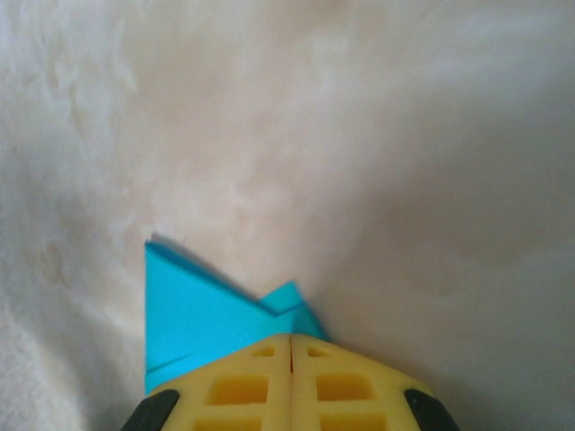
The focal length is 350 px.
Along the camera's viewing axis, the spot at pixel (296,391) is sixty-four millimetres out.
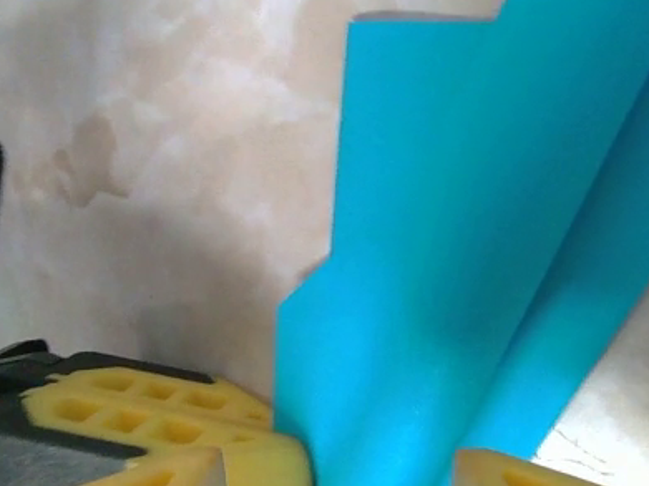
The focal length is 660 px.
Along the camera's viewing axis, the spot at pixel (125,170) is one hundred ninety-four millimetres out.
